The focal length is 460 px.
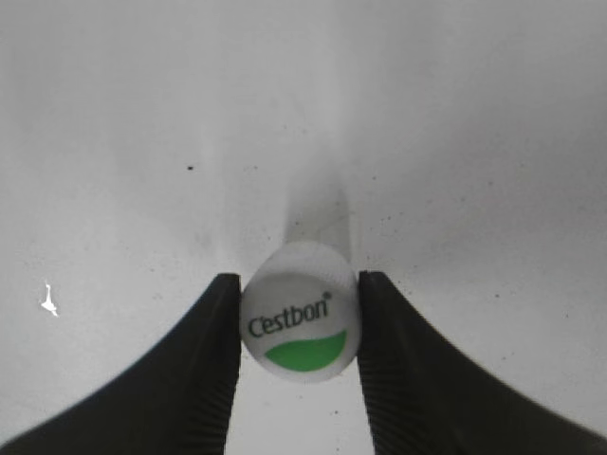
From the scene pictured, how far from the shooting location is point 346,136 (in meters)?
0.129

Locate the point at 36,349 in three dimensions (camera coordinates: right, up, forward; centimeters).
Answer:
(-9.1, -4.7, 15.9)

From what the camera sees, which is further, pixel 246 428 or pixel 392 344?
pixel 246 428

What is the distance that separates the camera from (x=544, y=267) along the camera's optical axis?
0.435 feet

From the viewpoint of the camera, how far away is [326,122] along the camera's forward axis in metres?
0.129

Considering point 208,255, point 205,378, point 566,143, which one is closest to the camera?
point 205,378

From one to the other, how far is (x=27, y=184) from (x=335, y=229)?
9.5 cm

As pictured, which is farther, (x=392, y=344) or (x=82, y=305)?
(x=82, y=305)

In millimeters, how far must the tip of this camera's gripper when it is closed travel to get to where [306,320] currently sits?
16

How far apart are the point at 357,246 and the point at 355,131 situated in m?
0.034

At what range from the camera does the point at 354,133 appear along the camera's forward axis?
0.129 metres

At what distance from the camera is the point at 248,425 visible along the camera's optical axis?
0.156m

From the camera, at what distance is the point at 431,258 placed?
13.6cm

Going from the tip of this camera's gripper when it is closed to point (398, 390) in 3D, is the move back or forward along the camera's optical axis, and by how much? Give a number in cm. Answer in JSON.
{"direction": "back", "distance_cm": 4.2}

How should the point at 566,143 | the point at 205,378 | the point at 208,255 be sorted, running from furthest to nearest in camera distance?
the point at 208,255
the point at 566,143
the point at 205,378

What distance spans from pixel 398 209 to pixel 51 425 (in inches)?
3.83

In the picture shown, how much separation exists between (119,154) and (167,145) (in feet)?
0.049

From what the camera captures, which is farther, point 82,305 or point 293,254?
point 82,305

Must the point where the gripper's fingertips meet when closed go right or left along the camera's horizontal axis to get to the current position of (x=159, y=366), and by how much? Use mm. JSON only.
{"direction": "left", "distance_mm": 23}

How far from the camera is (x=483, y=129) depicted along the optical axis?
12.4cm

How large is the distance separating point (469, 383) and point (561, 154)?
79 millimetres

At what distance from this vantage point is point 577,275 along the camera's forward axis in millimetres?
132

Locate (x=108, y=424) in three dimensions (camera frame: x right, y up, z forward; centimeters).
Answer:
(-2.6, -2.8, 6.2)

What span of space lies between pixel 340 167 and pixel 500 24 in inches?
2.12

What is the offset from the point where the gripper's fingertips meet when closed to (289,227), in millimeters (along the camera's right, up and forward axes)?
(-4, 20, 17)

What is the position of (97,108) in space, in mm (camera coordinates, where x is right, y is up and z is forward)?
(-60, 29, 135)

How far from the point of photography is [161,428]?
0.060 metres
